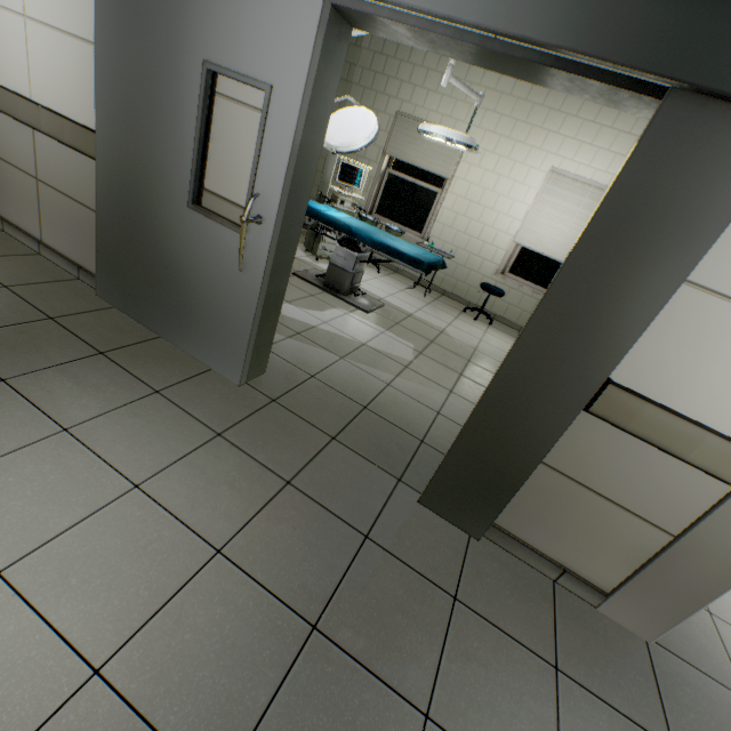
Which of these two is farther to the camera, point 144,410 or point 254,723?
point 144,410

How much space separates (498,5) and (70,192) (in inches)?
120

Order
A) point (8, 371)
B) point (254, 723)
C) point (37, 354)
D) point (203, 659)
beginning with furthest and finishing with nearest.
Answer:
point (37, 354), point (8, 371), point (203, 659), point (254, 723)

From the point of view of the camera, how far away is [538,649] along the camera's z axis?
1.68m

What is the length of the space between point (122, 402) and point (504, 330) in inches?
220

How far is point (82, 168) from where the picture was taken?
2598 mm

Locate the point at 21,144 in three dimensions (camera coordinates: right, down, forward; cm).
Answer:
(-263, -169, 279)

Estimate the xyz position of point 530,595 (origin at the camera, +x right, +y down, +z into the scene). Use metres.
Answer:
(0.86, 1.20, 1.91)

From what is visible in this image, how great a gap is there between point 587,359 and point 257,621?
5.59 ft

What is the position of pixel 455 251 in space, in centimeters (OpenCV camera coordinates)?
(159, -202, 648)

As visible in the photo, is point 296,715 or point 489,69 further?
point 489,69

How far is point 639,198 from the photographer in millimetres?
1337

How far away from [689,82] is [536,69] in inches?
20.3

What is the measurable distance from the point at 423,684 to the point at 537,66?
241 cm

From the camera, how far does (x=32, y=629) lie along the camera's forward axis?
3.82 ft

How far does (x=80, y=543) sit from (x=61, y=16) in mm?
3068

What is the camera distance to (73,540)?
4.62 feet

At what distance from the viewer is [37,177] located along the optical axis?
2838 millimetres

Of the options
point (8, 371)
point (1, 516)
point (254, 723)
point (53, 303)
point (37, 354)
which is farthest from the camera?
point (53, 303)

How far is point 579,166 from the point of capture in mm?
5387

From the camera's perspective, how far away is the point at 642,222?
1.35 meters

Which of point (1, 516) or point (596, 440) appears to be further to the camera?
point (596, 440)

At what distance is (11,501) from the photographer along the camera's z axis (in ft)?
4.75
